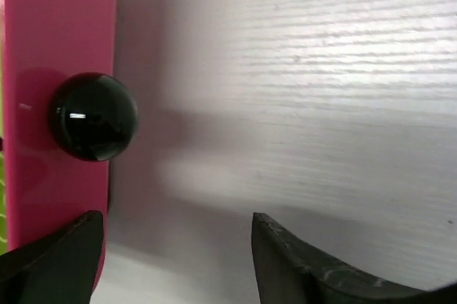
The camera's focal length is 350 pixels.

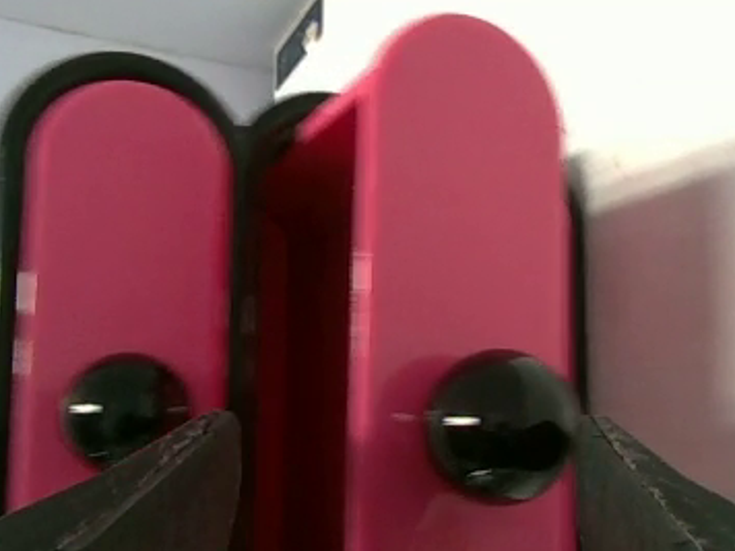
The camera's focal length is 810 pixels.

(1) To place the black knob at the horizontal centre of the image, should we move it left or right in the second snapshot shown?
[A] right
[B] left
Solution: B
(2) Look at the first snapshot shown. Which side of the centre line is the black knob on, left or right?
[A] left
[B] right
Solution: A
